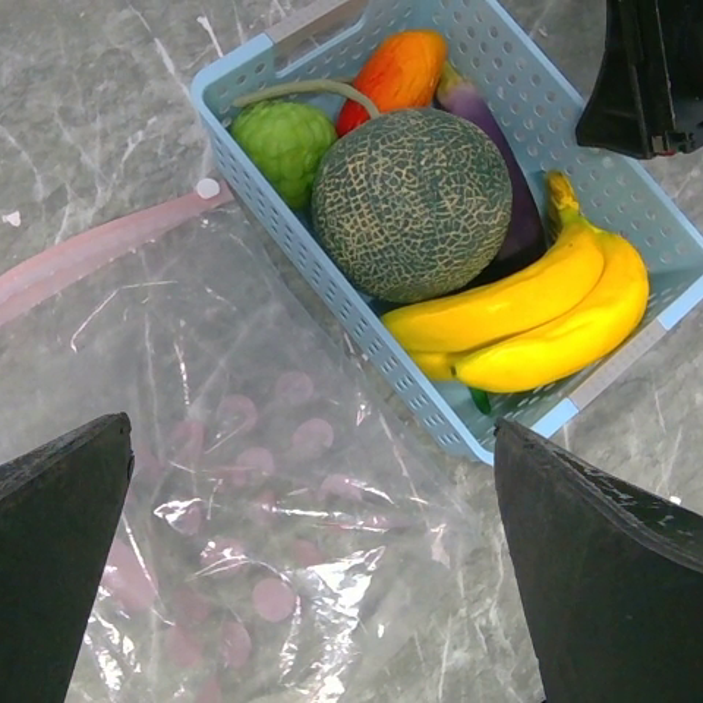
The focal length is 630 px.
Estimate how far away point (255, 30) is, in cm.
48.4
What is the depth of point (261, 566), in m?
0.40
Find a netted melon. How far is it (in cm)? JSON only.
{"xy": [412, 198], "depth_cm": 33.9}
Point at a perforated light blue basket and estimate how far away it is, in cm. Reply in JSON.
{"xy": [618, 186], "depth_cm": 42.3}
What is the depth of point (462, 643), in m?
0.41
